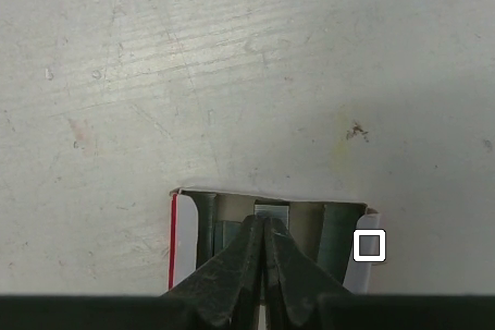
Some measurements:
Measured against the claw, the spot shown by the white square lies right.
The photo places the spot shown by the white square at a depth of 15.2 cm.
